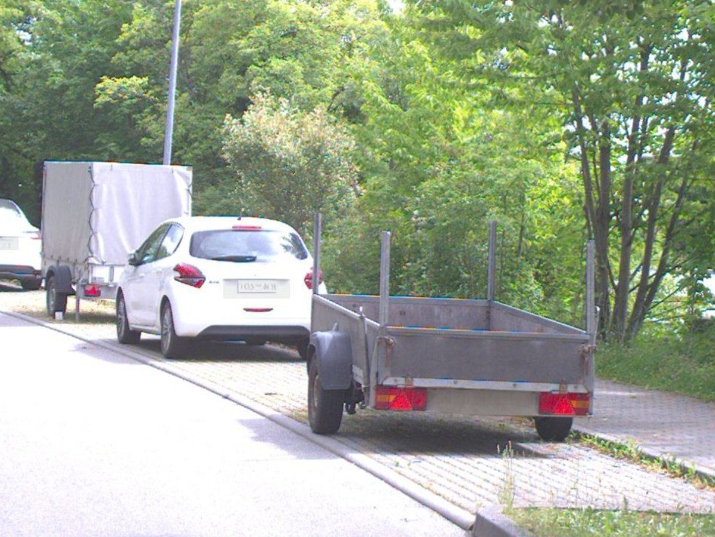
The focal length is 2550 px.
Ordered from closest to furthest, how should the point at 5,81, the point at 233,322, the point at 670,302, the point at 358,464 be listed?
the point at 358,464 → the point at 233,322 → the point at 670,302 → the point at 5,81

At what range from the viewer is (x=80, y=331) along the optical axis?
3111 cm

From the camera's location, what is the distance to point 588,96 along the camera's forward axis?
29.8 metres

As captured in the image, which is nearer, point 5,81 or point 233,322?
point 233,322

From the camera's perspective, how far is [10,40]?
5129 centimetres

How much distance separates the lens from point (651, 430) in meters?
18.8

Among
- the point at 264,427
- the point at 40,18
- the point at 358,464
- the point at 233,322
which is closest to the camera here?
the point at 358,464

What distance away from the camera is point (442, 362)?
16920mm

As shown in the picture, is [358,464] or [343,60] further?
[343,60]

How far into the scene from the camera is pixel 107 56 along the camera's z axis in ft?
153

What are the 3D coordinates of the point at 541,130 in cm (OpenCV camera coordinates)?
(241, -179, 3342)

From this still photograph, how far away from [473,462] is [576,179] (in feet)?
57.0

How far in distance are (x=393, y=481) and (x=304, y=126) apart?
2362 centimetres

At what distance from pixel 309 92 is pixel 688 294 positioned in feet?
36.8

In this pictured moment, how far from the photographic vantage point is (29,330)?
102 feet

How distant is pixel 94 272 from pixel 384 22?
13128mm

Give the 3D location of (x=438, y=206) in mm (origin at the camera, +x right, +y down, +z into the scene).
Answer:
(1084, -823, 34236)

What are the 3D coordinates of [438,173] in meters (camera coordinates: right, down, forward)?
(1.11, -1.29, 35.02)

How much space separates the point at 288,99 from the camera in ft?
134

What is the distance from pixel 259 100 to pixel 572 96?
534 inches

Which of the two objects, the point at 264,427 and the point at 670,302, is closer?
the point at 264,427

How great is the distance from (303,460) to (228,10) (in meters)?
27.1

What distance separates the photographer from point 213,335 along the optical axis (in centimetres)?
2606
